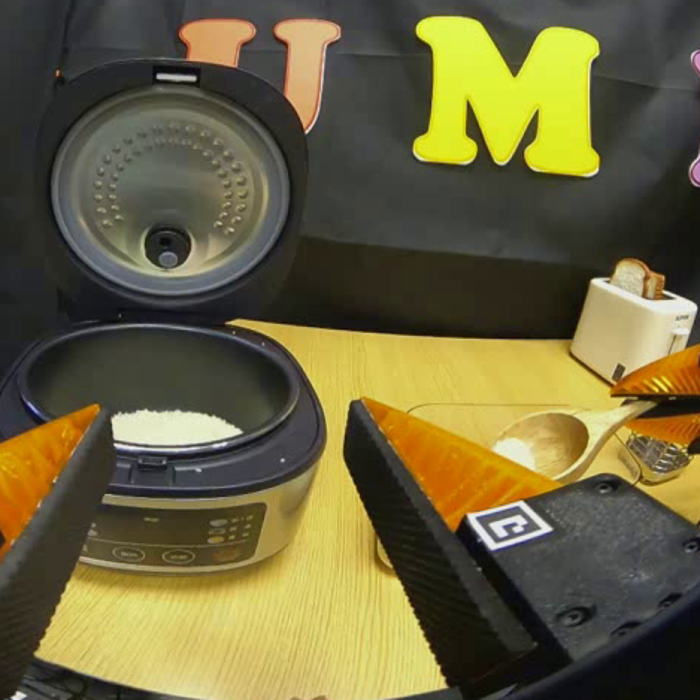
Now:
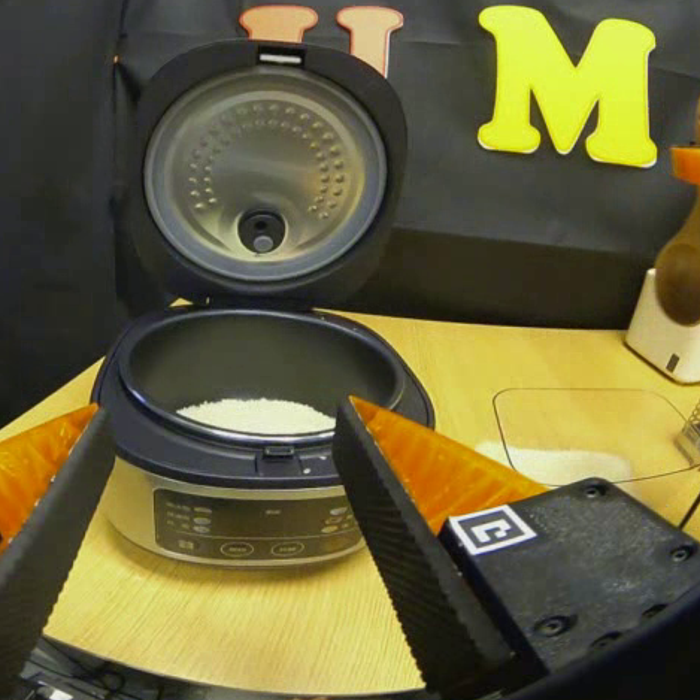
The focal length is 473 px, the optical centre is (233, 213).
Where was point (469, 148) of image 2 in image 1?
[404, 160]
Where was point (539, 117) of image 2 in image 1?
[476, 128]
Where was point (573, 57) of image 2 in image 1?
[513, 67]
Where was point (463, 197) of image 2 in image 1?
[398, 209]
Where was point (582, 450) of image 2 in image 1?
hidden
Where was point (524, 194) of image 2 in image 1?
[461, 205]
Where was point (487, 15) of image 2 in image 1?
[424, 26]
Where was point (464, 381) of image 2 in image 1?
[398, 392]
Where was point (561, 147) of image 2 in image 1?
[499, 157]
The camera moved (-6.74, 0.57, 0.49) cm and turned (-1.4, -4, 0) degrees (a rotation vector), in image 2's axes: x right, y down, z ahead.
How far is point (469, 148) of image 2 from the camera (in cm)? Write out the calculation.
Match in image 1: (404, 160)
Lens distortion: too large to triangulate
Depth by eye ≈ 77.3 cm
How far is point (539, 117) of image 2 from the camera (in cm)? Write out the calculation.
Match in image 1: (476, 128)
Lens distortion: too large to triangulate
Depth by eye ≈ 70.6 cm
